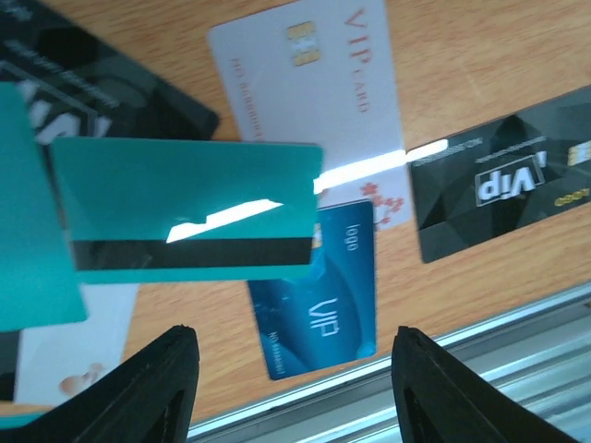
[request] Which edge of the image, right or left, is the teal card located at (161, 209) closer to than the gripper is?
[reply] left
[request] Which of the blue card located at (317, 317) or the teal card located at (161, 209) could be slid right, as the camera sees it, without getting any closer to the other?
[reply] the blue card
